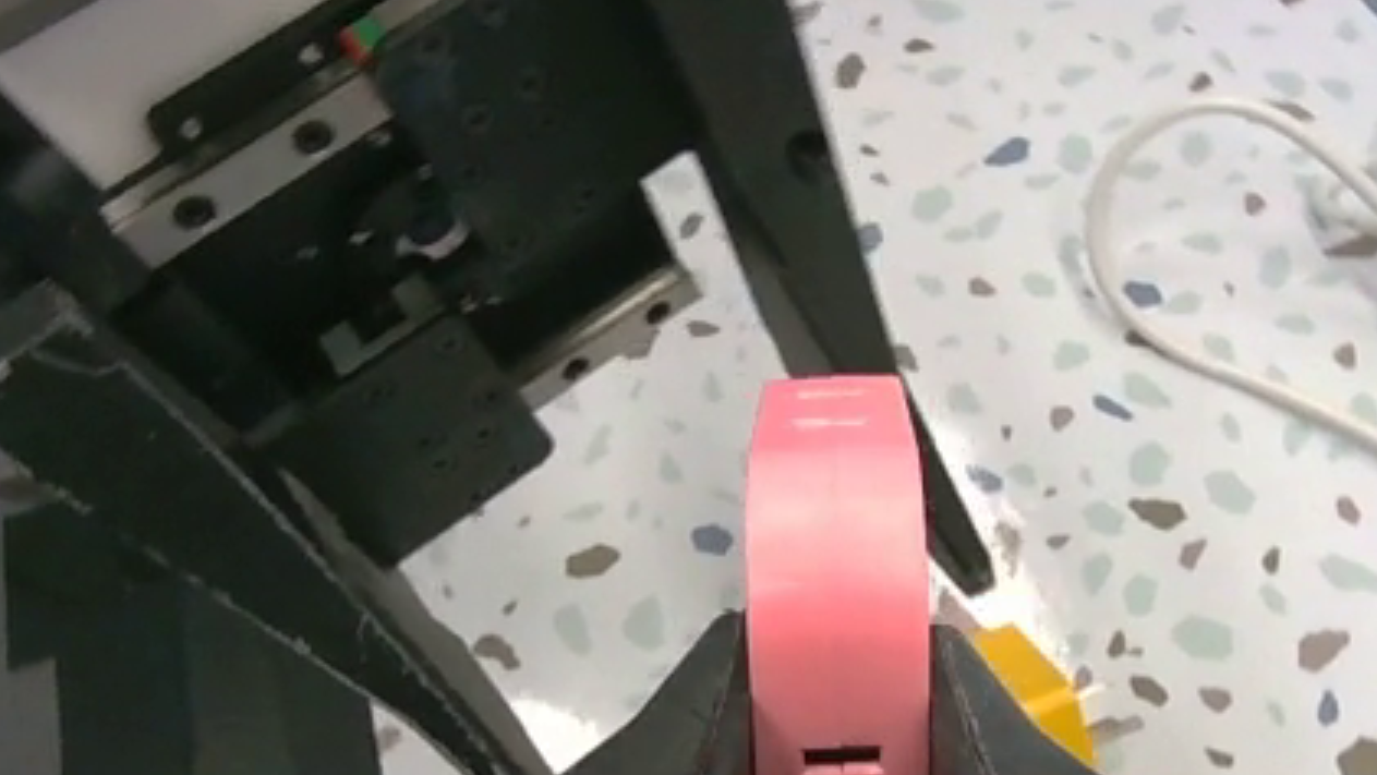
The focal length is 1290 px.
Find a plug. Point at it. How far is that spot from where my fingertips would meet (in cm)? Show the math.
Where the fingertips would meet: pixel (844, 652), depth ≈ 14.9 cm
Plug: pixel (838, 711), depth ≈ 11.6 cm
Ahead = object depth - fingertip depth = 11.6 - 14.9 = -3.3 cm
Right of the fingertips ≈ 0.0 cm
Down from the fingertips ≈ 0.1 cm
Distance = √(ahead² + right² + down²) = √((-3.3)² + 0.0² + 0.1²) = 3.3 cm
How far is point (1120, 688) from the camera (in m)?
0.445
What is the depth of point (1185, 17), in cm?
57.4
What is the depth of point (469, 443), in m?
0.242
